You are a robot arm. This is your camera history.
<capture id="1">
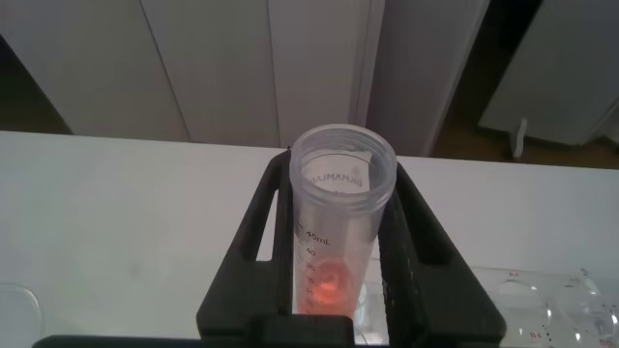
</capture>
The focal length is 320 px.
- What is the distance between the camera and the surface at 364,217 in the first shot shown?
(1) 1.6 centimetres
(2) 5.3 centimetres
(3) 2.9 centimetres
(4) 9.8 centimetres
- 4
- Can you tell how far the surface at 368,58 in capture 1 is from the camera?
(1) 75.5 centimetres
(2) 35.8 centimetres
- 1
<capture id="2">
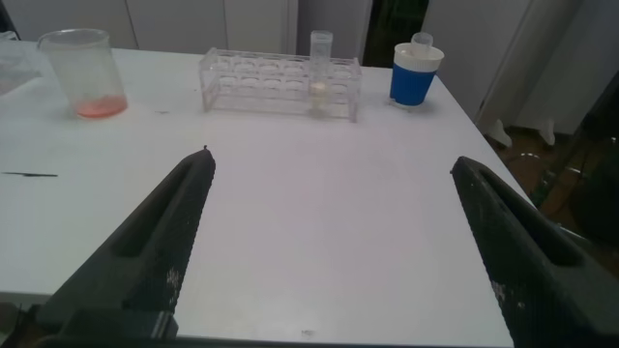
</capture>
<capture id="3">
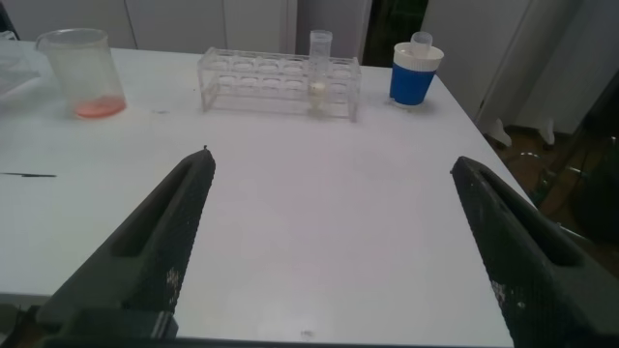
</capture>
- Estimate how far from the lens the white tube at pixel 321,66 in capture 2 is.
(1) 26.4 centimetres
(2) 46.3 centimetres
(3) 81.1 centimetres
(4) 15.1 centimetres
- 2
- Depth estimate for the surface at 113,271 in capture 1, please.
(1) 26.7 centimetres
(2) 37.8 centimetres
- 1
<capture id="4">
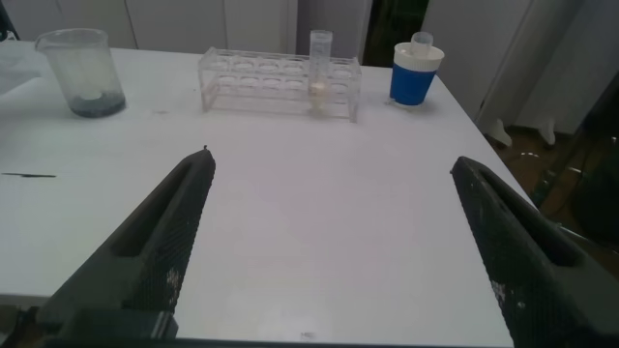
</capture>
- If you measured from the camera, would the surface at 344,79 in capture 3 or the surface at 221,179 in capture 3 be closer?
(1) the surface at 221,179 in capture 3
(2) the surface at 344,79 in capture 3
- 1
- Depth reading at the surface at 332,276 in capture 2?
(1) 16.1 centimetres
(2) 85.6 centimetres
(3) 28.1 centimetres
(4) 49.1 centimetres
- 3
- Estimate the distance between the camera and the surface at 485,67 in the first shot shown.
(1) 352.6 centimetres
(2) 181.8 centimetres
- 2
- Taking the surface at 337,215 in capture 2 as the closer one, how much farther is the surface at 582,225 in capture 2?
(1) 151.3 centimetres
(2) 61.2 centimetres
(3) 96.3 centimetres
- 3
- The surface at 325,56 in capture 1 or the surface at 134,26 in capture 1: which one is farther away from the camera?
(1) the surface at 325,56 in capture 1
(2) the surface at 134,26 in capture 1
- 2
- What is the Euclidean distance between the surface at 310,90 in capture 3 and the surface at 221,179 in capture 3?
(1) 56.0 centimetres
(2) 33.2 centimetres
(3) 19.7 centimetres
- 3
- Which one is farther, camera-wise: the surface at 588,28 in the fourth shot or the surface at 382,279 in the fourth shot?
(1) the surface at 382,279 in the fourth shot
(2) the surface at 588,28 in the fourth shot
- 2
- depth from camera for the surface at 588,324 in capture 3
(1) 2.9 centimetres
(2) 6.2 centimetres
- 2
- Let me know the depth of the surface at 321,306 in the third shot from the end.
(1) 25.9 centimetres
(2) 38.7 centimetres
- 1
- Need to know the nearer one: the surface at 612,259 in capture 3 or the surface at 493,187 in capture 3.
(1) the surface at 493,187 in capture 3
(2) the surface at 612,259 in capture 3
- 1
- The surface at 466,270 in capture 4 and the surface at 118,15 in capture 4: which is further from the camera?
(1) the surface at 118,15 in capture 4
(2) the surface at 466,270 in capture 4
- 1
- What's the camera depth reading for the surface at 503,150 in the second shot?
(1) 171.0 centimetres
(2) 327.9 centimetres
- 1
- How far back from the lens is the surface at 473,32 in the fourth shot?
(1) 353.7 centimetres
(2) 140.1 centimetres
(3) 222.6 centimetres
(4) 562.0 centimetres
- 2
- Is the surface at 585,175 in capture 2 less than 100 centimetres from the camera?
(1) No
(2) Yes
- 1
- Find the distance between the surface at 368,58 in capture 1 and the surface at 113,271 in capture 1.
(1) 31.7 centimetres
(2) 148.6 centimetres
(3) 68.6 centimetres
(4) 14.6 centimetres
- 3
